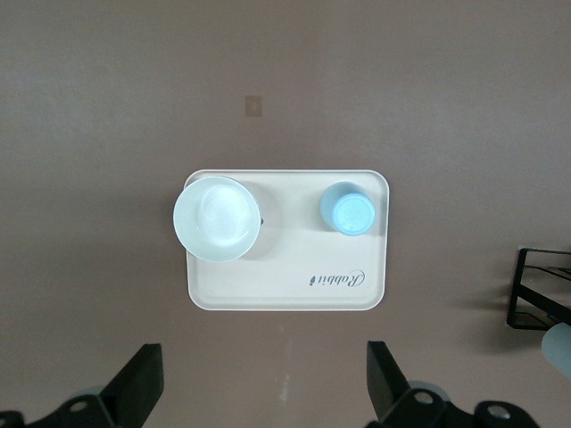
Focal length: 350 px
> Looking at this shot, are the fingertips on the right side of the tray at x=302, y=265?
(A) Yes (B) No
(B)
> Sideways direction to move the gripper toward the light blue cup?
(A) right (B) left
(A)
